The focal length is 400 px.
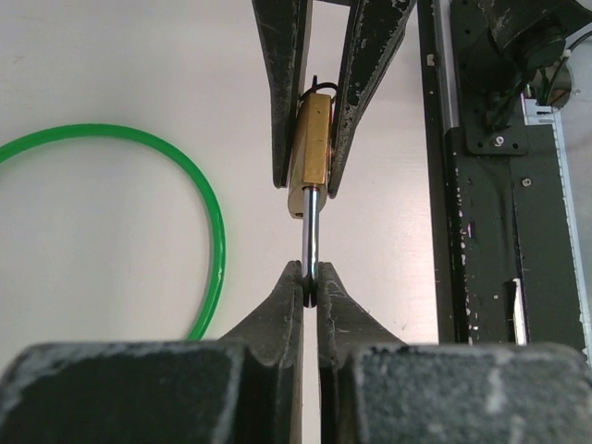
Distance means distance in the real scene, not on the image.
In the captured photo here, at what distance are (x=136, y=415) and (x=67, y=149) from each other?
0.455m

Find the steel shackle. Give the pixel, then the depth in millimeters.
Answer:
(311, 240), 125 millimeters

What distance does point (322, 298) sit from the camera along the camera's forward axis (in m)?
0.106

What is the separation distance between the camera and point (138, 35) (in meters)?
0.449

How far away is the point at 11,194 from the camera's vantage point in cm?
40.7

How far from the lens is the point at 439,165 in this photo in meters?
0.431

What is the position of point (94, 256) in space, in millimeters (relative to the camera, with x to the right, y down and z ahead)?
(-195, 34, 395)

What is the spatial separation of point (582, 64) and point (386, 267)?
0.348 metres

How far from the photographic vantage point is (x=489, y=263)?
0.399 meters

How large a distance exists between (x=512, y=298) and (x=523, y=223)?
8.0 centimetres

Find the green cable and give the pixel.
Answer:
(199,185)

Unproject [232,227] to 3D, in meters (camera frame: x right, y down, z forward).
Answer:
(-0.063, 0.005, 0.405)

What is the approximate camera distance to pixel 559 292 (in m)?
0.391

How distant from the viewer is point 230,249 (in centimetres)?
40.0

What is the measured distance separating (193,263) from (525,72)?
1.207 feet

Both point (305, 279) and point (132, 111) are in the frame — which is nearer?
point (305, 279)

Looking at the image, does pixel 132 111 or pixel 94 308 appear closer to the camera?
pixel 94 308

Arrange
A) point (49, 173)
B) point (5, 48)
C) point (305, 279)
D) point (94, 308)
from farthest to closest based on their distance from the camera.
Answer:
point (5, 48)
point (49, 173)
point (94, 308)
point (305, 279)

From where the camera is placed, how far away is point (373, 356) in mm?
33
